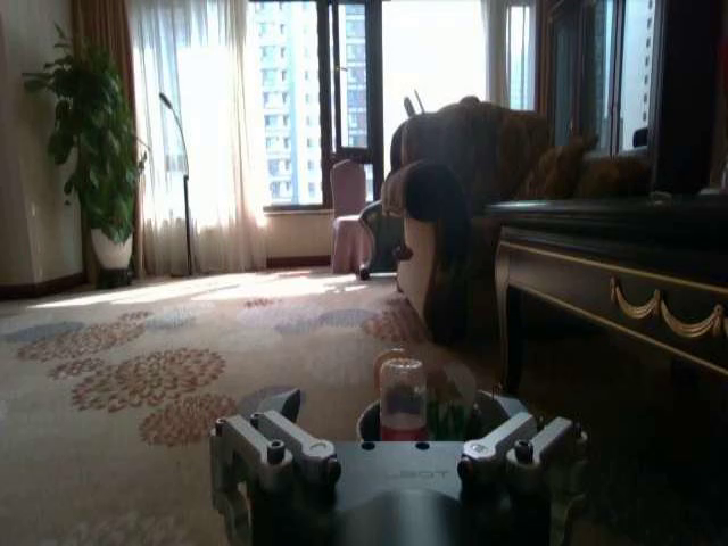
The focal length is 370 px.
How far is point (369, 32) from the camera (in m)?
4.150
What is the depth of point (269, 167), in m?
4.243
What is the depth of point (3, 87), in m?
2.920
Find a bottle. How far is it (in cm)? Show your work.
Position in the image: (403, 383)
Edge pixels: (380, 399), (425, 399)
Apparent size = 425 − 380 = 45 px
Actual size ≈ 6.3 cm
Distance = focal length × actual size / apparent size = 370 × 6.3 / 45 = 51.8 cm
